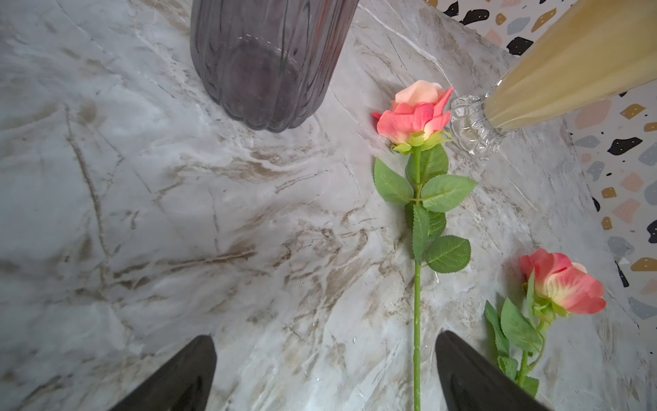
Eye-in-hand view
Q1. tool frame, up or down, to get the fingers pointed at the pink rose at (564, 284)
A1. Down.

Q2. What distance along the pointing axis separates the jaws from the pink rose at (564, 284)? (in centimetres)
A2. About 13.4 cm.

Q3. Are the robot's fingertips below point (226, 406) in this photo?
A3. No.

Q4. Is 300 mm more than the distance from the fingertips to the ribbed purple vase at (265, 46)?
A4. yes

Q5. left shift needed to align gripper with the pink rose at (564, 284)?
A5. no

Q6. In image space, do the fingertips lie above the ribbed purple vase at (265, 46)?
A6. No.

